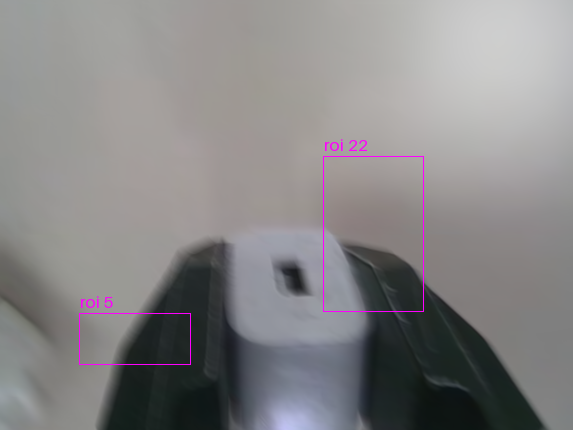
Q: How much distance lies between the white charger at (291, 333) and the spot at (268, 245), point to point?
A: 2.3 cm
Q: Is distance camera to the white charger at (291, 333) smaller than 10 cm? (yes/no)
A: yes
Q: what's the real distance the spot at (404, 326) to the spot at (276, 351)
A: 1.9 cm
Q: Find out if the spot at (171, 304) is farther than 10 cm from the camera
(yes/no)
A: no
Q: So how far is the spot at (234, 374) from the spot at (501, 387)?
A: 3.8 cm
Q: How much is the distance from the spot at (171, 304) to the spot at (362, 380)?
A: 3.3 cm
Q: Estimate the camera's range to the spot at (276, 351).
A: 7.0 cm
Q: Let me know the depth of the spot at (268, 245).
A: 9.1 cm
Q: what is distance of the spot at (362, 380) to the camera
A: 7.7 cm
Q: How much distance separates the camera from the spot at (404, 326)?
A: 6.9 cm
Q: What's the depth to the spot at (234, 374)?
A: 7.4 cm
